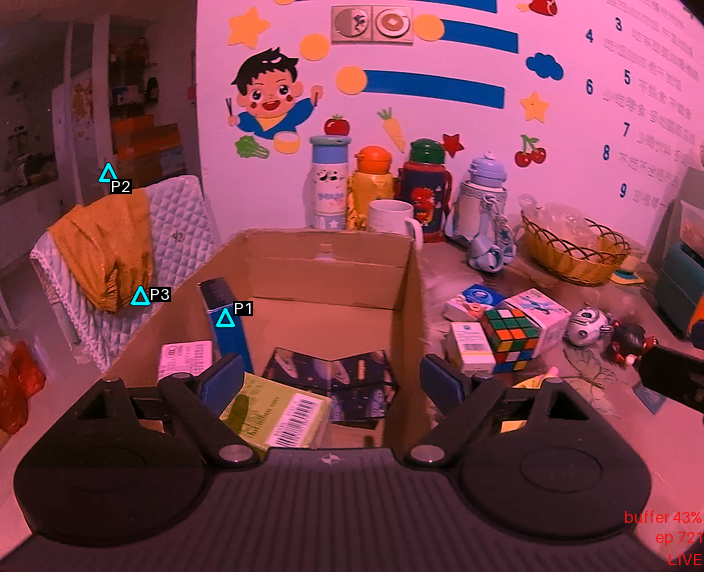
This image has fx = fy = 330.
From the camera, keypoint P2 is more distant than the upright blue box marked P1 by 81.2 inches.
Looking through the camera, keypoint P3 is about 19.7 inches away.
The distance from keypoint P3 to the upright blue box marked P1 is 14.4 inches.
